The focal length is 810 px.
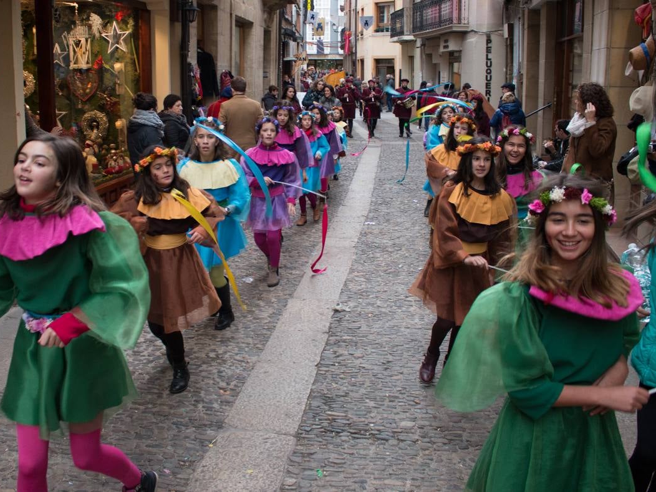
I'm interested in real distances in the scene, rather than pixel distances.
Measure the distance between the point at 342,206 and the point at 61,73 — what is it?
449cm

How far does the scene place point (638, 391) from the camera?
2681 mm

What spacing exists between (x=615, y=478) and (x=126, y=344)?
6.04 ft

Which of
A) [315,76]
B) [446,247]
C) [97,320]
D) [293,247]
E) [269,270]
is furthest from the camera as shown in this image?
[315,76]

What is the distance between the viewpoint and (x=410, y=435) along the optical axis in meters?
4.53

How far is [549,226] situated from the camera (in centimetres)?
288

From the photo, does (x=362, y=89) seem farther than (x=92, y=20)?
Yes

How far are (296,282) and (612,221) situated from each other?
517 centimetres

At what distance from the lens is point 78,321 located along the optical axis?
3.18 meters

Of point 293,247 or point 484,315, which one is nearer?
point 484,315

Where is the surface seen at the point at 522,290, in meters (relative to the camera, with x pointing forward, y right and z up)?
(2.74, 0.66, -0.15)

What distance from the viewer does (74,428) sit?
132 inches

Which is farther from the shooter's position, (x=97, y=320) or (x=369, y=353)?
(x=369, y=353)

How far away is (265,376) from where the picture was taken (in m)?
5.42

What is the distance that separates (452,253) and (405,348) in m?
1.41

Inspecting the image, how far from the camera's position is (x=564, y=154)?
29.0ft

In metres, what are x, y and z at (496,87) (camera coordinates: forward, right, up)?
(26.71, 5.51, 5.20)

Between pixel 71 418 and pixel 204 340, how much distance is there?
2884 millimetres

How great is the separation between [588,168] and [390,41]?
42960mm

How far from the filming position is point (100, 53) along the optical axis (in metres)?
10.8

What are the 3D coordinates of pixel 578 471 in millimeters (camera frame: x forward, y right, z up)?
(2812, 865, -780)

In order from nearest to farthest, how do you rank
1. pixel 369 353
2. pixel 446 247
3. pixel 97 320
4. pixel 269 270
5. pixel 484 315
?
pixel 484 315 < pixel 97 320 < pixel 446 247 < pixel 369 353 < pixel 269 270

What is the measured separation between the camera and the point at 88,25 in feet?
34.0
